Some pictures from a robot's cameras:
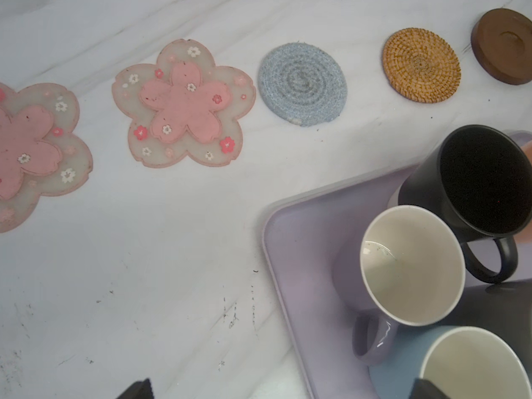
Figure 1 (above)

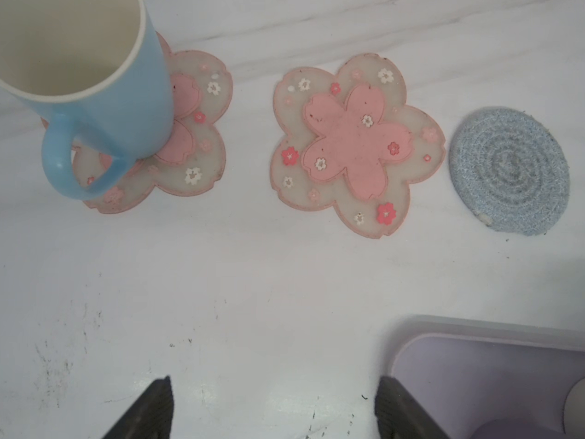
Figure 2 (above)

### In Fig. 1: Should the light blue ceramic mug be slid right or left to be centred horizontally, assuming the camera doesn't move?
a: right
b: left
b

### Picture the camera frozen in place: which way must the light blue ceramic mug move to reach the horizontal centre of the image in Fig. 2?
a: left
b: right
b

